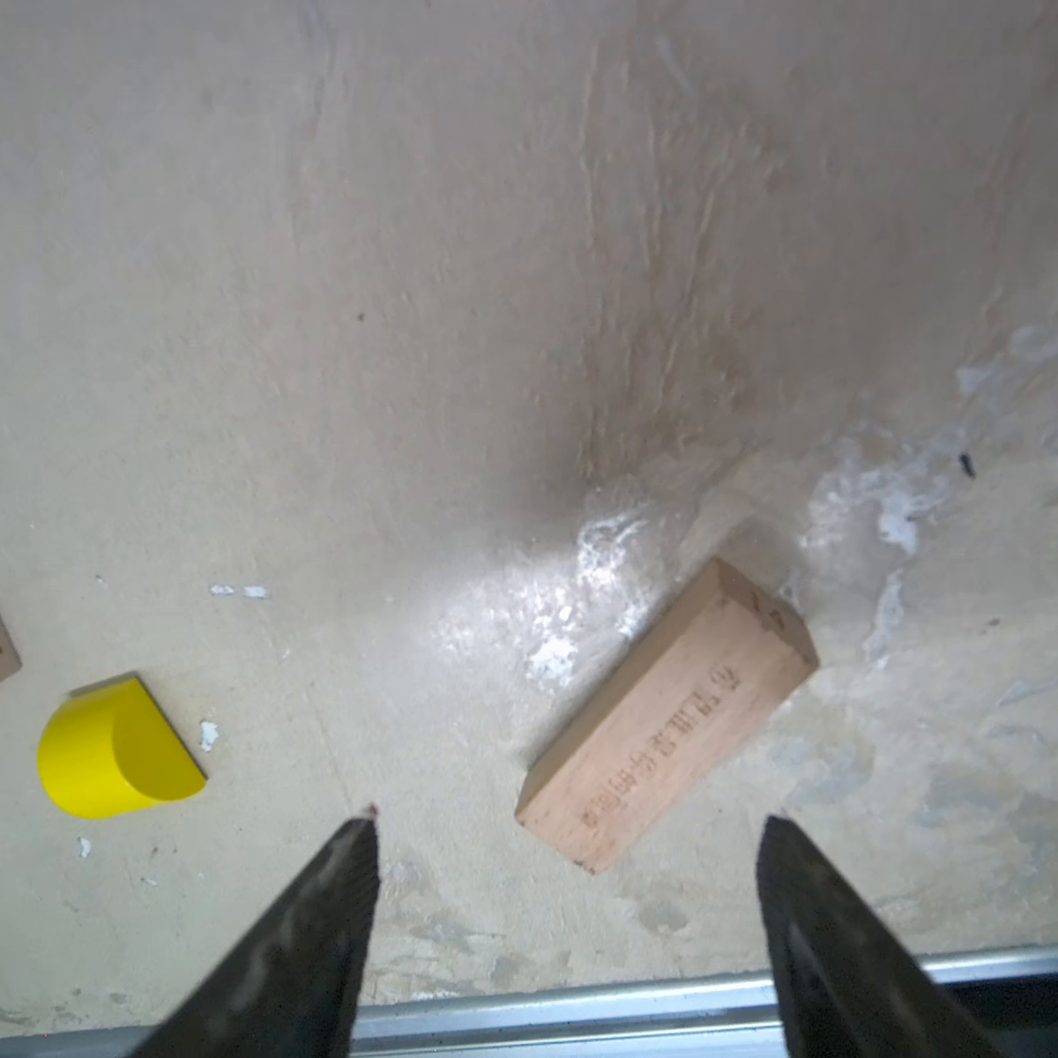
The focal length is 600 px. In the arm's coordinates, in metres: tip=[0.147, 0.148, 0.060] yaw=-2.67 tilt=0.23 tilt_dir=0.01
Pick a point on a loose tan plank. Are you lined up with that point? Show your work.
Loose tan plank: pixel (667, 713)
Spot straight below the gripper: (597, 707)
Error right in the picture ≈ 0.014 m
Error up in the picture ≈ 0.002 m
Picture right, in the arm's axes = (cos(yaw), sin(yaw)) = (cos(-2.67), sin(-2.67)) = (-0.891, -0.454)
Picture up, in the arm's axes = (-sin(yaw), cos(yaw)) = (0.454, -0.891)
Move = error right · picture right + error up · picture up = 0.014 · (-0.891, -0.454) + 0.002 · (0.454, -0.891) = (-0.012, -0.008) m
Goal = tip + move = (0.147, 0.148) + (-0.012, -0.008) = (0.135, 0.140) m
Distance to move = √((-0.012)² + (-0.008)²) = 0.014 m
Lined up (within 0.02 m)? 0.014 < 0.02, so yes
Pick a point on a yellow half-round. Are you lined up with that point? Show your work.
Yellow half-round: pixel (118, 761)
Spot straight below the gripper: (597, 707)
Error right in the picture ≈ -0.125 m
Error up in the picture ≈ -0.029 m
Picture right, in the arm's axes = (cos(yaw), sin(yaw)) = (cos(-2.67), sin(-2.67)) = (-0.891, -0.454)
Picture up, in the arm's axes = (-sin(yaw), cos(yaw)) = (0.454, -0.891)
Move = error right · picture right + error up · picture up = -0.125 · (-0.891, -0.454) + (-0.029) · (0.454, -0.891) = (0.098, 0.083) m
Goal = tip + move = (0.147, 0.148) + (0.098, 0.083) = (0.245, 0.231) m
Distance to move = √(0.098² + 0.083²) = 0.128 m
Lined up (within 0.02 m)? 0.128 ≥ 0.02, so no
